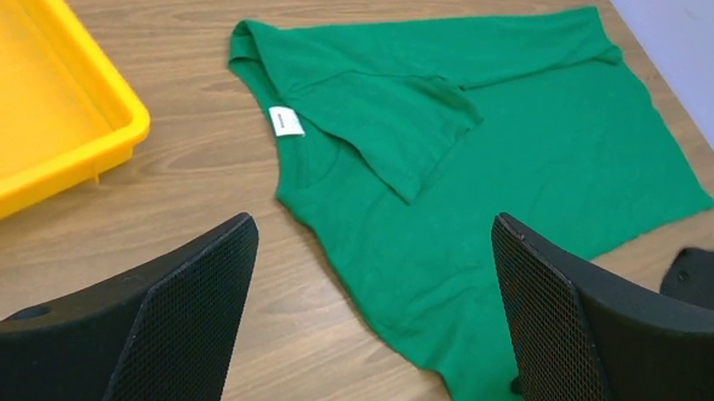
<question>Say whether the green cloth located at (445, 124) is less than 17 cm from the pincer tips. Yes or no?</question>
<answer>no</answer>
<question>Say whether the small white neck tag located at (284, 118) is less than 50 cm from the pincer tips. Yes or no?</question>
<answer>yes</answer>
